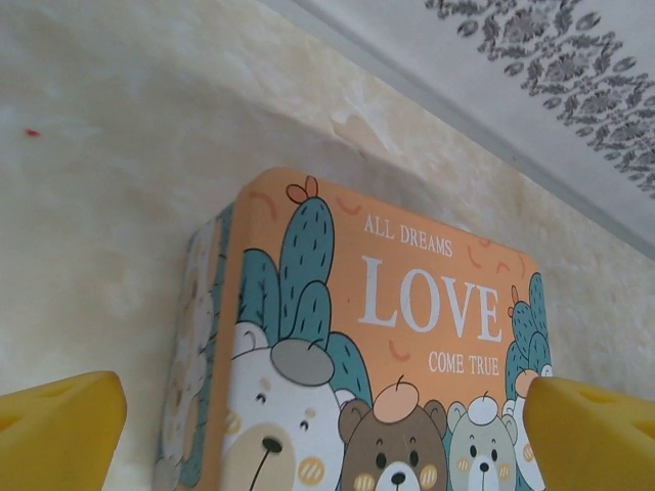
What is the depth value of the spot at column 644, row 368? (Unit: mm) It's 448 mm away.
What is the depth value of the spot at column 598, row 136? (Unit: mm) It's 391 mm away.
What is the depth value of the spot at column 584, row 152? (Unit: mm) It's 416 mm away.
